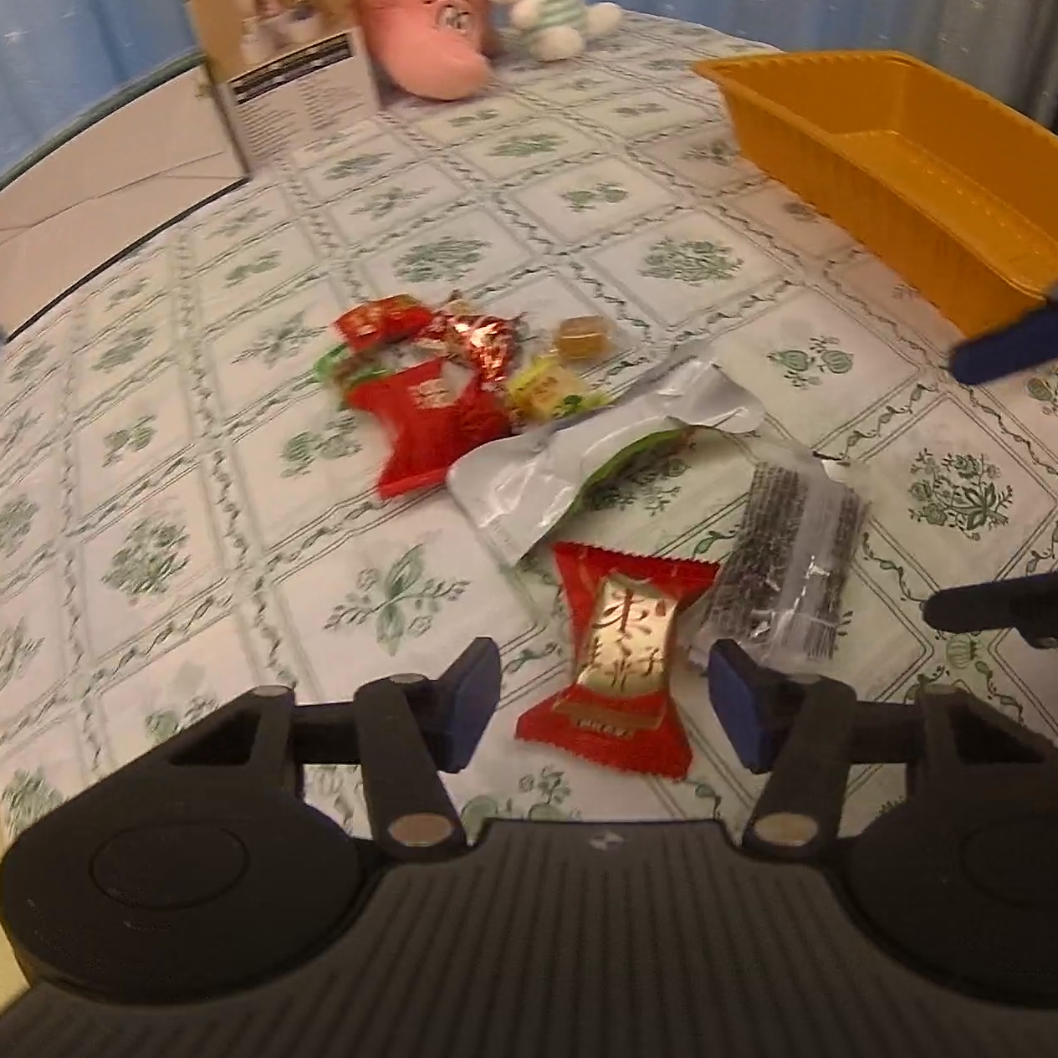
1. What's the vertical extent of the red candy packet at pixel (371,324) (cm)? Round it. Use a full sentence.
The red candy packet at pixel (371,324) stands 2 cm high.
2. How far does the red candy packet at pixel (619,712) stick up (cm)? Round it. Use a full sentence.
The red candy packet at pixel (619,712) stands 3 cm high.
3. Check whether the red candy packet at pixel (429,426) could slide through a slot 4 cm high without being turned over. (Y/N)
Y
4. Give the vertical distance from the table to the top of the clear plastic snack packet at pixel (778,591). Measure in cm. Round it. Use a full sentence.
Measured up from the table, the highest point of the clear plastic snack packet at pixel (778,591) is at 2 cm.
